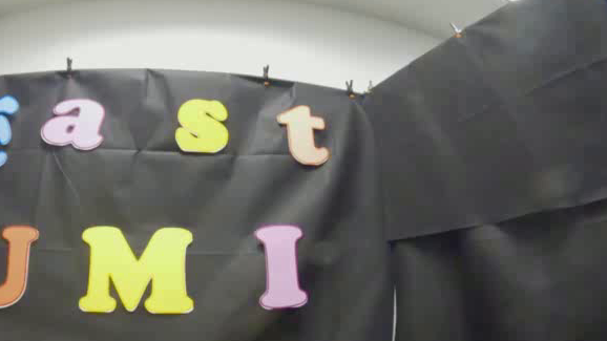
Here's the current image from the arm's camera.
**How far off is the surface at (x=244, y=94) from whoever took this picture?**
Looks like 137.7 cm.

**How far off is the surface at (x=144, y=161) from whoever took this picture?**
Looks like 106.1 cm.

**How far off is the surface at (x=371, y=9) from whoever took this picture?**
Looks like 258.7 cm.

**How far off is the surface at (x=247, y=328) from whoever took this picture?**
Looks like 90.2 cm.

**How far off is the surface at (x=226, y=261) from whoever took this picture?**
Looks like 98.3 cm.

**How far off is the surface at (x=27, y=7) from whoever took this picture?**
Looks like 166.5 cm.

